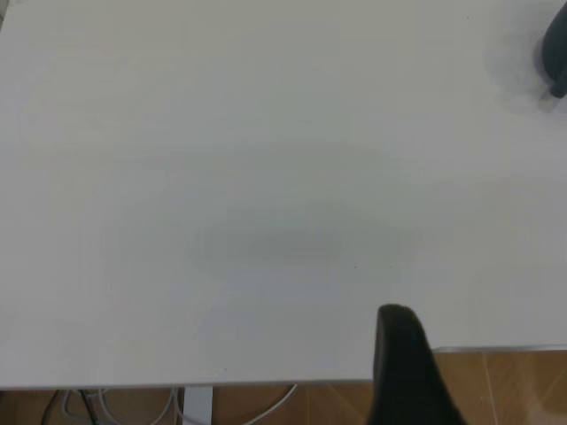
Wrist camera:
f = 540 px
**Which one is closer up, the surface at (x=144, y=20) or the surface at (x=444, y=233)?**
the surface at (x=444, y=233)

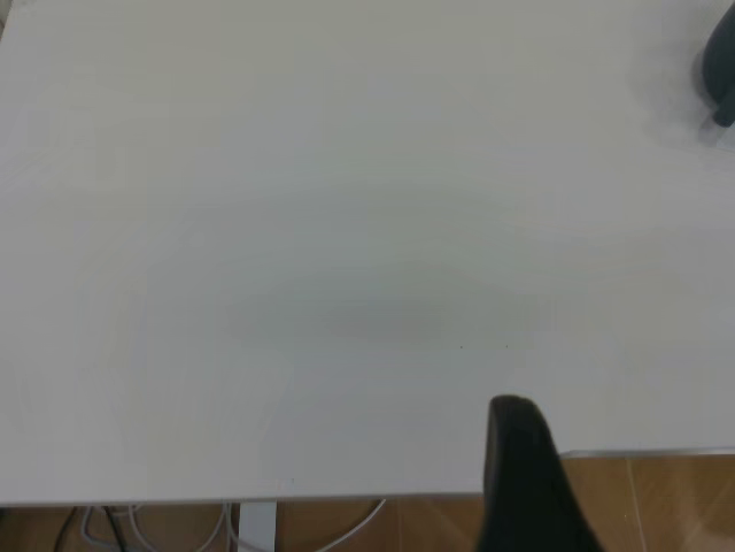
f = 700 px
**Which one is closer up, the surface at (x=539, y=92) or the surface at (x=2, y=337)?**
the surface at (x=2, y=337)

